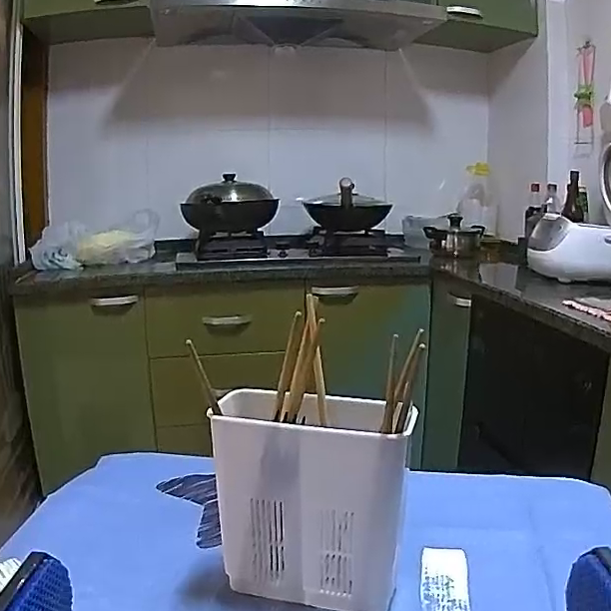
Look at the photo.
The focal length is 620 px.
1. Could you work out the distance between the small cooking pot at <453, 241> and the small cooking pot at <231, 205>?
Around 29.8 inches, point to point.
